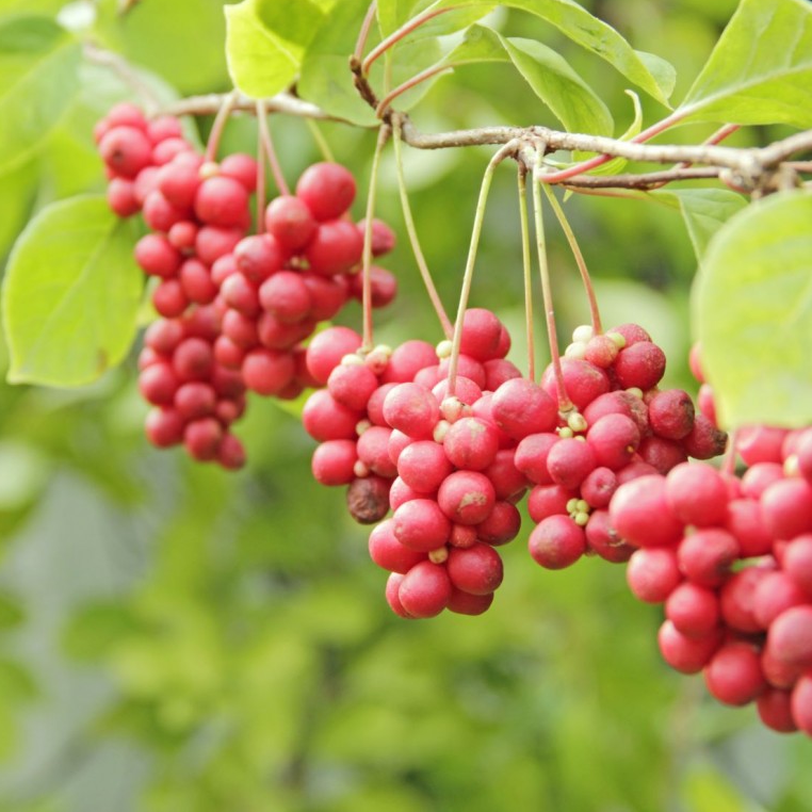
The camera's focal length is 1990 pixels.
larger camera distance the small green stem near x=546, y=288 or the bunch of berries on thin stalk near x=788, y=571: the small green stem
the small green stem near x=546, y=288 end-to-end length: 33mm
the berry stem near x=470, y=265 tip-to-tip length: 33mm
